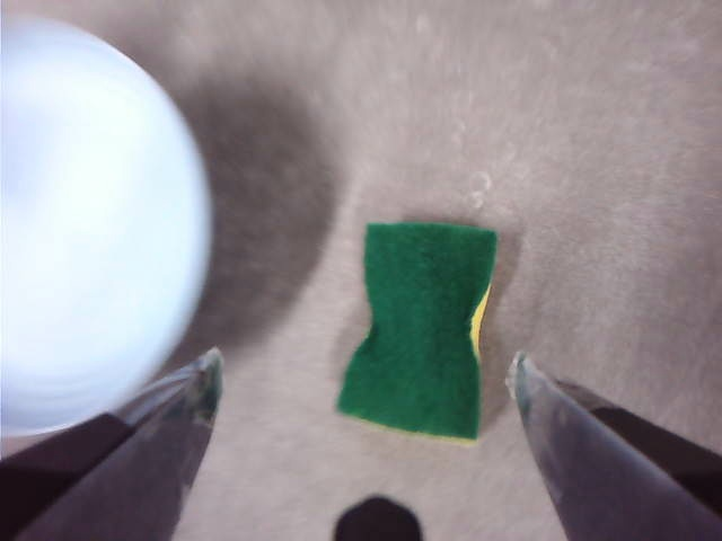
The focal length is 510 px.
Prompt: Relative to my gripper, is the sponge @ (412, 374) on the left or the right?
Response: right

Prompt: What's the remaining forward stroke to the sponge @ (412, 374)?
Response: approximately 8.9 centimeters

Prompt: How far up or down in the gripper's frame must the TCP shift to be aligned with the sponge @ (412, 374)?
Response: down: 6.0 centimeters

